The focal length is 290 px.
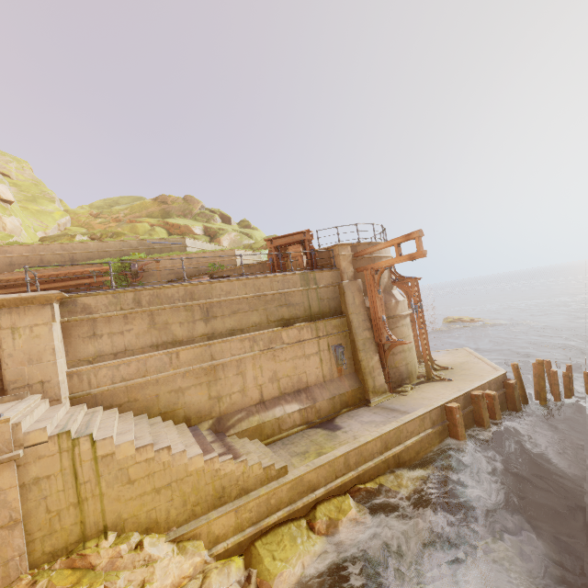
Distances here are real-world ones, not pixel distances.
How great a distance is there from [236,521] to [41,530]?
153 inches

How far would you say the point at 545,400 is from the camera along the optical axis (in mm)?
13180

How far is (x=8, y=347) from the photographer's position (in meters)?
7.24

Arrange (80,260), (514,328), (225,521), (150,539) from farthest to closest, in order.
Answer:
1. (514,328)
2. (80,260)
3. (225,521)
4. (150,539)

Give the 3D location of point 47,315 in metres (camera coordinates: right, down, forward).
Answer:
(-6.43, 0.56, 7.66)

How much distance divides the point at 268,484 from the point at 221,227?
943 inches

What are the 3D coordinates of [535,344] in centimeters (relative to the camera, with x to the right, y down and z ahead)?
(2207, 458, 2691)

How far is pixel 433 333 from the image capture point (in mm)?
36562

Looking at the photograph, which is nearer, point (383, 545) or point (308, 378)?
point (383, 545)

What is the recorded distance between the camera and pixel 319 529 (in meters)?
7.70

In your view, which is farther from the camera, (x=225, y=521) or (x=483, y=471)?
(x=483, y=471)

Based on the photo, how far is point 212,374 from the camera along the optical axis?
32.7 feet

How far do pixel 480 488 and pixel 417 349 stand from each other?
8.17m

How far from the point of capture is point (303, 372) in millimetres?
11680

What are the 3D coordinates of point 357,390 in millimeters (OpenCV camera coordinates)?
(2688, 4080, 12375)

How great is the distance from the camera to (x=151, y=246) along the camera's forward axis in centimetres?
1808

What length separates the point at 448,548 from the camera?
25.7ft

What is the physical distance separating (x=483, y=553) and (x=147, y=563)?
26.5 feet

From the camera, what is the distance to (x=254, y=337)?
35.5 ft

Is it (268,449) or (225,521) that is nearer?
(225,521)

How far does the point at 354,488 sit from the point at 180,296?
8123 mm

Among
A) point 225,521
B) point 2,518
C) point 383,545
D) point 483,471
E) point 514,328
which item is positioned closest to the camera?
point 2,518

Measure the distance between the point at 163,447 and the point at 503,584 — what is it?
781 centimetres
